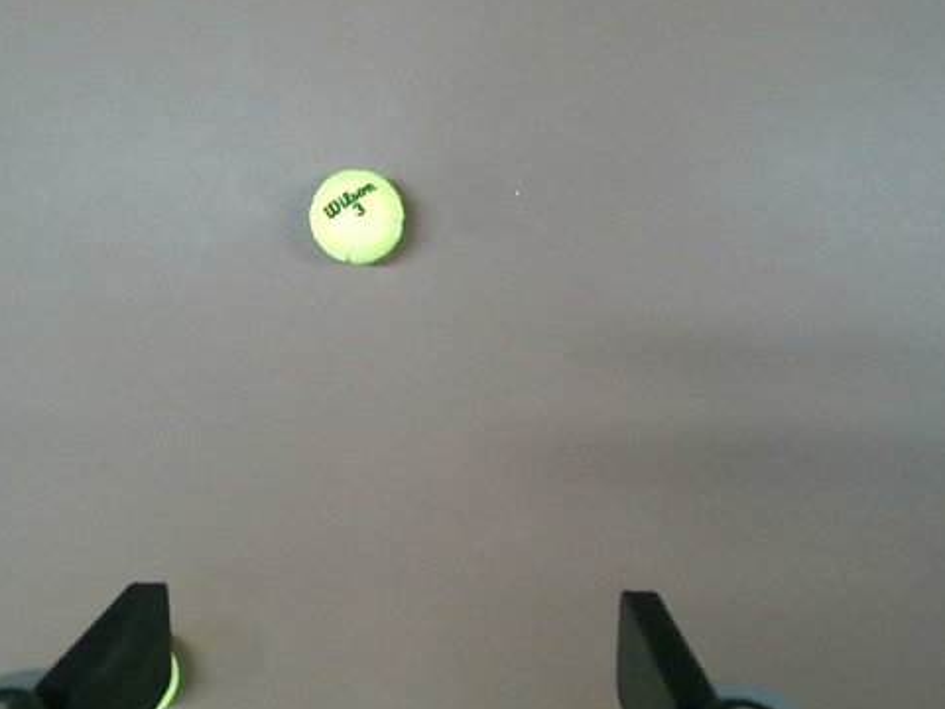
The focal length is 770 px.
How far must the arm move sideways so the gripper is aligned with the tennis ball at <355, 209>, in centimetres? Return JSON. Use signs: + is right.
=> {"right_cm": -5.2}
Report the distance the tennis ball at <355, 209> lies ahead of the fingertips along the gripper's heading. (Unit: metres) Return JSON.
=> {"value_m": 0.387}
